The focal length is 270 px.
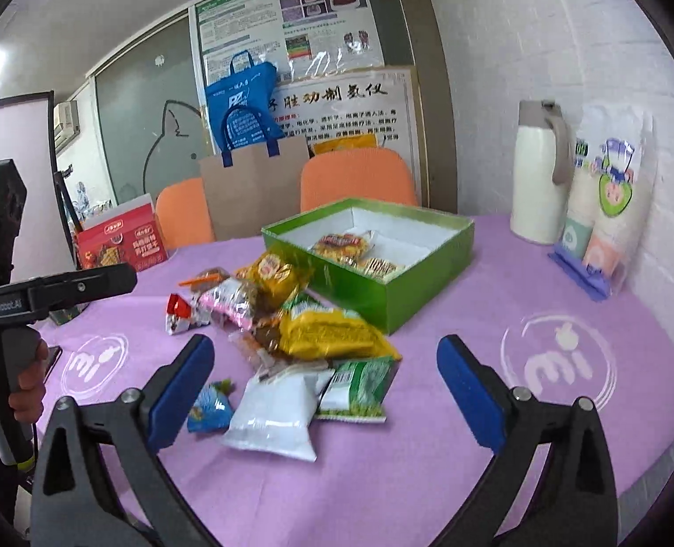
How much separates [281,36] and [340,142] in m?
0.565

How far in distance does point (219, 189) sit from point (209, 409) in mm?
890

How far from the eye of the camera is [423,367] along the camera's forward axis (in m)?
0.241

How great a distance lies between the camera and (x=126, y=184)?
1217 millimetres

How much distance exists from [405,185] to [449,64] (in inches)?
23.73

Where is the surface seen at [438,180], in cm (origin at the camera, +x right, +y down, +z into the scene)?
(45.2, -40.3, 108.7)

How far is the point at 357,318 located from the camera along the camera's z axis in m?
0.275

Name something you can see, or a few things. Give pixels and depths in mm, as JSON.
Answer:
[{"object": "yellow bag", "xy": [332, 336], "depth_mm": 242}, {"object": "white packet", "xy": [274, 413], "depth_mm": 187}, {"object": "small blue candy packet", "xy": [210, 409], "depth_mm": 202}, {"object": "flask", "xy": [539, 177], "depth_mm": 346}, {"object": "green packet", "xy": [358, 389], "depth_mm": 208}, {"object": "green box", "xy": [398, 287], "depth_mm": 266}]

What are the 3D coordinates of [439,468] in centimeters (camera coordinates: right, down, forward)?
(7.7, 14.3, 15.1)

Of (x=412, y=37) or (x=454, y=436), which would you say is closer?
(x=454, y=436)

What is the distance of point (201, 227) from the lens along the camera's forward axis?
99.3cm

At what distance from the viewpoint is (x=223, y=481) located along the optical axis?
0.507ft

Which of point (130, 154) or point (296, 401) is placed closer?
point (296, 401)

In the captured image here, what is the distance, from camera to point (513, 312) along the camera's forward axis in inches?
10.83

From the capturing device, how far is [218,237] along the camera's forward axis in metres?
0.988

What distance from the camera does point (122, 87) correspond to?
0.899 meters

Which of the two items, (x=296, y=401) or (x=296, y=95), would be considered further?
(x=296, y=95)

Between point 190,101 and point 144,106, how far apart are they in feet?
1.085
